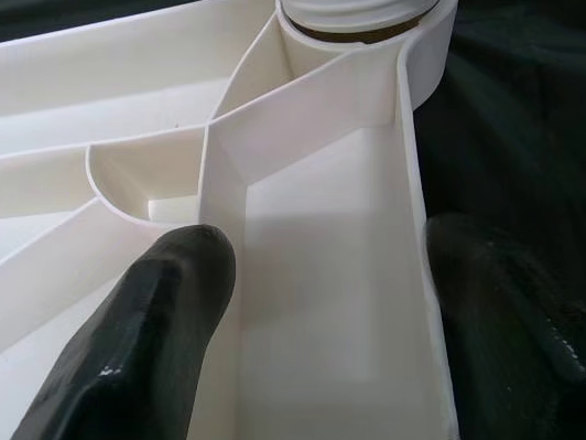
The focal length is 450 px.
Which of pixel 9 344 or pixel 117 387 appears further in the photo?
pixel 9 344

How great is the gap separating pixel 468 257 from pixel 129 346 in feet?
0.186

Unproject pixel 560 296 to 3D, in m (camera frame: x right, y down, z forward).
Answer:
(0.039, 0.011, 0.065)

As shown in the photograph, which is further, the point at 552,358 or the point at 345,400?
the point at 345,400

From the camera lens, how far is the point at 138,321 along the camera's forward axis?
6.1 cm

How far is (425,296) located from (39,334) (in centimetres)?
11.6

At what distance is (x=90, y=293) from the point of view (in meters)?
0.137

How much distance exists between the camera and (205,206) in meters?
0.103

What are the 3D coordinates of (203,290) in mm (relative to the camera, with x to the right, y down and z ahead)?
(-17, 14, 86)

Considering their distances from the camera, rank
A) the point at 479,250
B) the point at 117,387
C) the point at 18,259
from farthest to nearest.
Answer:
1. the point at 18,259
2. the point at 479,250
3. the point at 117,387

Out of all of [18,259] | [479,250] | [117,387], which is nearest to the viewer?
[117,387]

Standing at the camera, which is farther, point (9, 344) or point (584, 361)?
point (9, 344)

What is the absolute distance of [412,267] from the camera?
0.327 ft

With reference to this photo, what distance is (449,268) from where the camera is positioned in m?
0.086

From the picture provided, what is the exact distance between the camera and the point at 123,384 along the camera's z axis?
0.182 feet

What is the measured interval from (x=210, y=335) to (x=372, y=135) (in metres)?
0.074

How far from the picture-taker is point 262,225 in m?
0.131

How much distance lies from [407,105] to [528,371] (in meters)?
0.057

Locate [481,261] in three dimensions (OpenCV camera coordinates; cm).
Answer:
(3.1, 0.7, 7.4)

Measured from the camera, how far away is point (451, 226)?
0.090 m

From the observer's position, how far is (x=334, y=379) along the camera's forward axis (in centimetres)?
10.1
